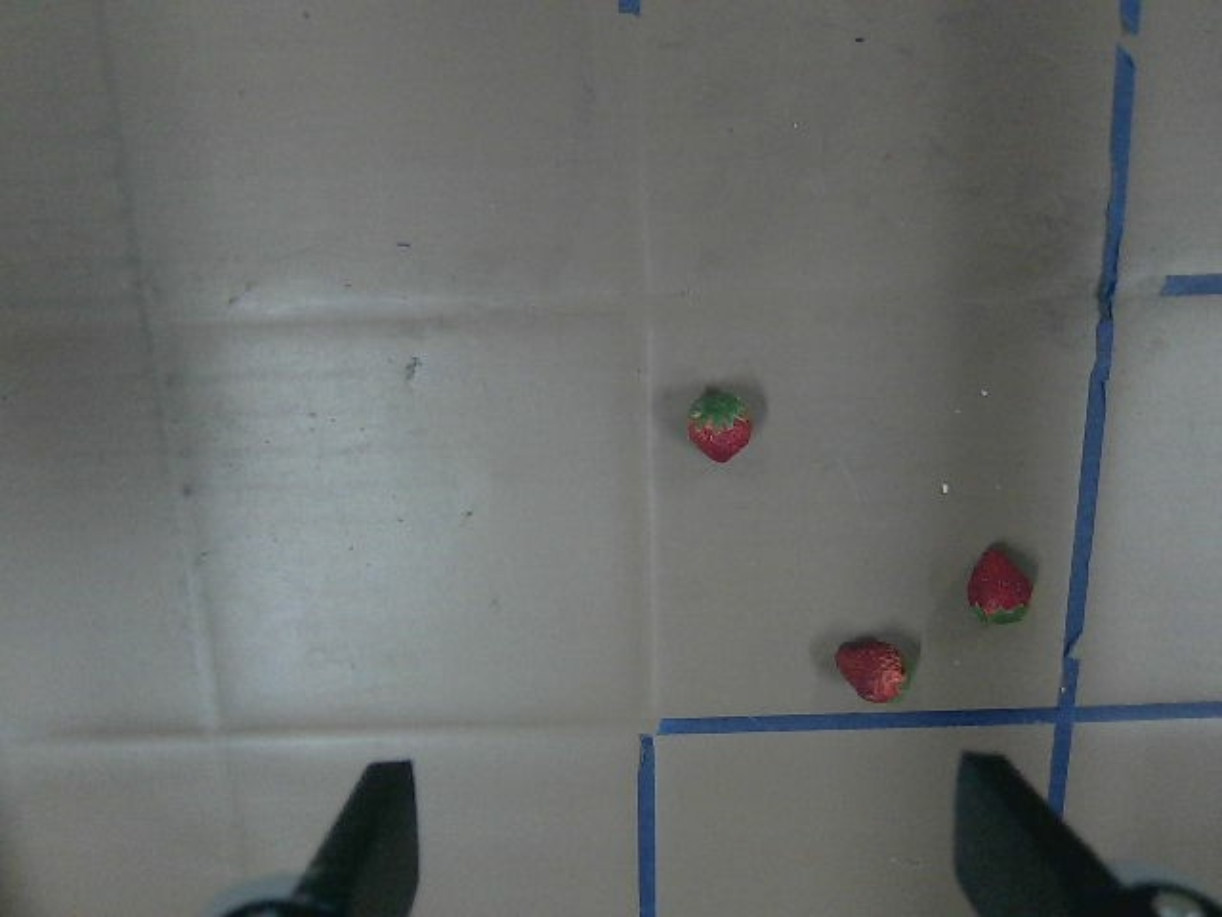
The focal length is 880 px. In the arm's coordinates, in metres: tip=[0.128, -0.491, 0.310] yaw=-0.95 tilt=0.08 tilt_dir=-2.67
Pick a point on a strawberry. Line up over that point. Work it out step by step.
Strawberry: pixel (718, 421)
Where the gripper would land: (646, 467)
Error right in the image ≈ 0.035 m
Error up in the image ≈ 0.027 m
Image right, in the arm's axes = (cos(yaw), sin(yaw)) = (cos(-0.95), sin(-0.95)) = (0.582, -0.813)
Image up, in the arm's axes = (-sin(yaw), cos(yaw)) = (0.813, 0.582)
Move = error right × image right + error up × image up = 0.035 × (0.582, -0.813) + 0.027 × (0.813, 0.582) = (0.042, -0.013) m
Goal = tip + move = (0.128, -0.491) + (0.042, -0.013) = (0.170, -0.504) m
Length of the move = √(0.042² + (-0.013)²) = 0.044 m
Lined up to begin with (within 0.02 m)? 0.044 ≥ 0.02, so no
